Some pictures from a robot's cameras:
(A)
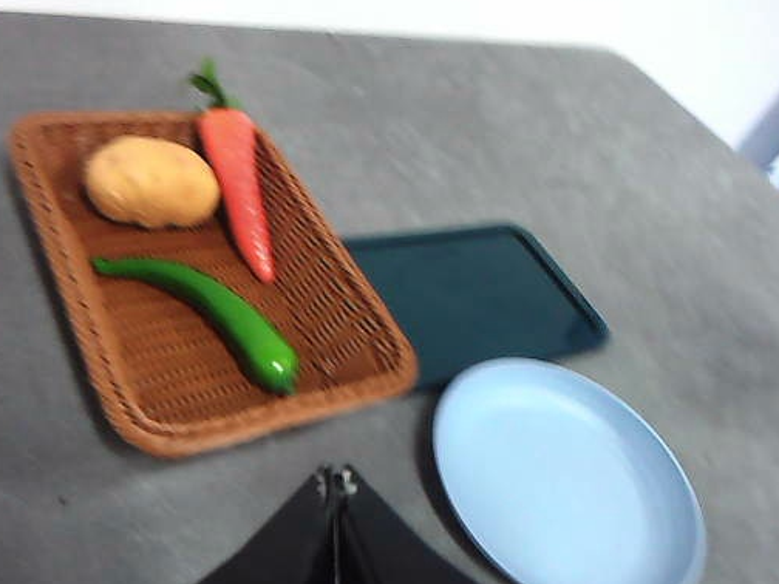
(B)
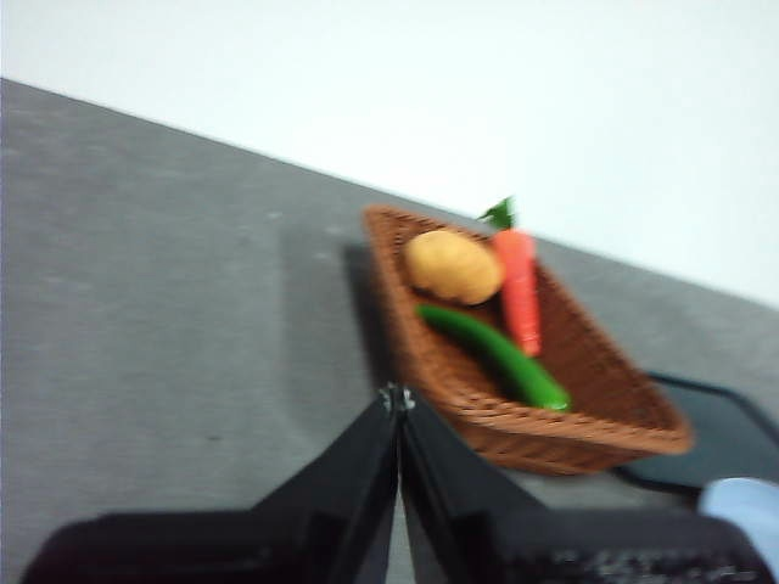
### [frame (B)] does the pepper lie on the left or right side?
right

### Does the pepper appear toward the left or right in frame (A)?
left

